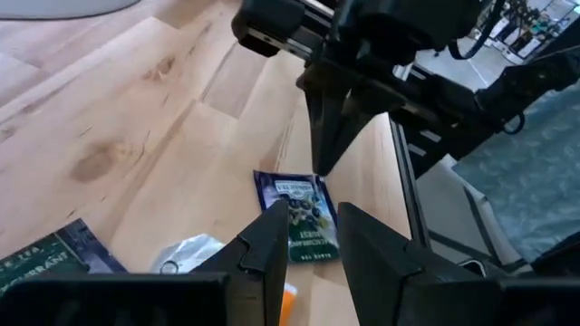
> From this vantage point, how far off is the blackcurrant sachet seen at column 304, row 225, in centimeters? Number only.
21.5
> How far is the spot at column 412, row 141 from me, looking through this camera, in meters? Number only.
0.584
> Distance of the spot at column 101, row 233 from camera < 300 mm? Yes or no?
yes
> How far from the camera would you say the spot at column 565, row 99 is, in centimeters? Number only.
174.4
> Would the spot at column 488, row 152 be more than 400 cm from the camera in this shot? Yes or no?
no
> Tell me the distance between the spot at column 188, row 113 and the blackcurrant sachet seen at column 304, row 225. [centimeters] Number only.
13.3
